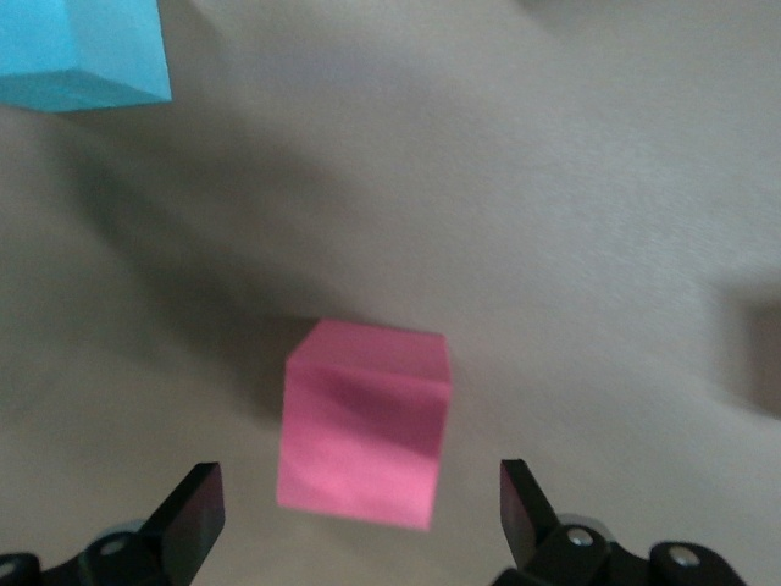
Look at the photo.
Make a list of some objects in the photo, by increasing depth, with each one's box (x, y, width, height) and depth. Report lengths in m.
- blue cube: [0, 0, 171, 112]; 0.149 m
- pink cube: [277, 320, 175, 210]; 0.164 m

